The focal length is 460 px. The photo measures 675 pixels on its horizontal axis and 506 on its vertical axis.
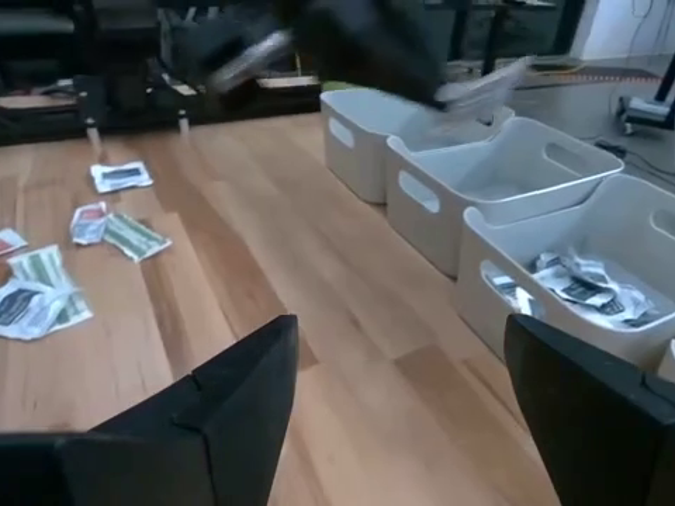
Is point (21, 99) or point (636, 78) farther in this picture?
point (636, 78)

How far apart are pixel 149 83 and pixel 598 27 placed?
16.358ft

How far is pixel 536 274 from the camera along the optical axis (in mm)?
365

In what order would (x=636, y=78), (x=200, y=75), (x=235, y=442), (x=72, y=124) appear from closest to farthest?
(x=235, y=442) < (x=200, y=75) < (x=72, y=124) < (x=636, y=78)

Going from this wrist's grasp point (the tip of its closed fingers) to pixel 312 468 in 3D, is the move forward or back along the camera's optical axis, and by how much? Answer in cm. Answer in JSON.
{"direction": "forward", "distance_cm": 13.7}

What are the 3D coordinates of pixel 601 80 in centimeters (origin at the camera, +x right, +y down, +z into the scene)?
(248.5, -162.5, 412.3)

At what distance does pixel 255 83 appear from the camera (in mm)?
255

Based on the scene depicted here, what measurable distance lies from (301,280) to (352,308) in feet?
0.170

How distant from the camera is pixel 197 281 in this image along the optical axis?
0.370 meters

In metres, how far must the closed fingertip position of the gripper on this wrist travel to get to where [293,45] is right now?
0.176

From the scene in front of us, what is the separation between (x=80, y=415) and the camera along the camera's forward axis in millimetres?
269

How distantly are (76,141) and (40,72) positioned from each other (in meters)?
0.390

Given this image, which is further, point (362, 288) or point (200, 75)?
point (362, 288)

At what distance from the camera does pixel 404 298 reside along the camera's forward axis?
14.29 inches

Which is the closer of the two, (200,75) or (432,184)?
(200,75)

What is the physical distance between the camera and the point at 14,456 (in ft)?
0.120

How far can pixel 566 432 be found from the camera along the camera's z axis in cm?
7.8

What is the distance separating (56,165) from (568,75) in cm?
482.6

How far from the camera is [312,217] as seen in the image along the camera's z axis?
458 millimetres

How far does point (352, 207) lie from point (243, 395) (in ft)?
1.358

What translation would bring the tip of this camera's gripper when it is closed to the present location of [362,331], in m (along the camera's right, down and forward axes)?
(0.001, 0.038, 0.224)

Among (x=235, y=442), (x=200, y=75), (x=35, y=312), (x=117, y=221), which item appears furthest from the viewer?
(x=117, y=221)

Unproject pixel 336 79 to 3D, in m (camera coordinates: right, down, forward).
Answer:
(0.000, -0.095, 0.250)

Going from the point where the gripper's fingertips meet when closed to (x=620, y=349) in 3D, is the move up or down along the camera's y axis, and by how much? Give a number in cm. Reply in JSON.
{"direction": "down", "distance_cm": 3.2}

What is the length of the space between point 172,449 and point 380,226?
0.405 metres

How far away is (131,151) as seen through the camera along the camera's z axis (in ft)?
1.841

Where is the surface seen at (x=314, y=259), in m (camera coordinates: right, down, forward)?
(-0.019, 0.005, 0.401)
